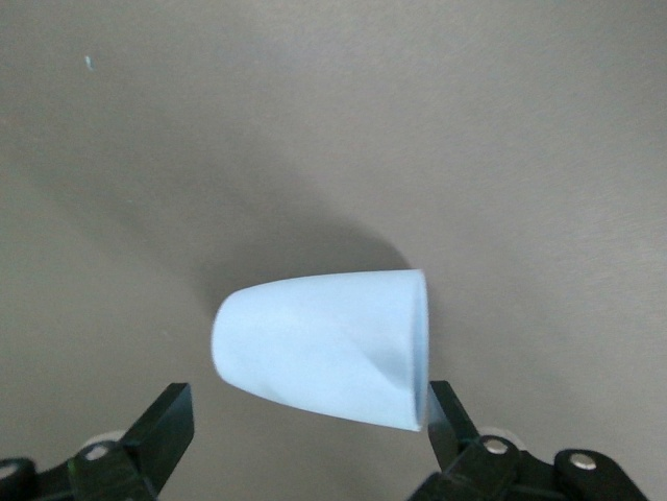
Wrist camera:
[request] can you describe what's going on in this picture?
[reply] a pale, bluish-white paper-like cup is lying on its side on a plain greyish surface, with a soft shadow behind it. two black gripper fingers with silver screws poke in from the bottom corners, and there's a tiny light speck near the top left.
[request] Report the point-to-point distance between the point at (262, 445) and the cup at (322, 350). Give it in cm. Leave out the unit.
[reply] 14.5
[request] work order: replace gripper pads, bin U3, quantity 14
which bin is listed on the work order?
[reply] bin U3
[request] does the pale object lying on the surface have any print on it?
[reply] no print shows on it, it looks plain with just a soft crease or dent near its open end.
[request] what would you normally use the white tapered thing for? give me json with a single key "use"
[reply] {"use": "holding drinks"}
